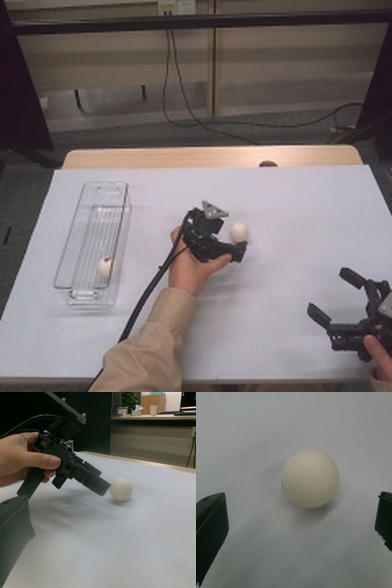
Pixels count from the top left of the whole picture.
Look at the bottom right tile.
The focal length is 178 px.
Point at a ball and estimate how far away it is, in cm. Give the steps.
Position in the image: (310, 478)
Edges: (289, 458), (330, 499)
Size in pixels = sqrt((330 - 289)^2 + (499 - 458)^2) = 58 px
Real size: about 3.8 cm
Depth = focal length * real size / size in pixels = 178 * 3.8 / 58 = 11.7 cm
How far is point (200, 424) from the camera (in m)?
0.17
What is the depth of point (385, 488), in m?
0.15
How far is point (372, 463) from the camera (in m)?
0.17
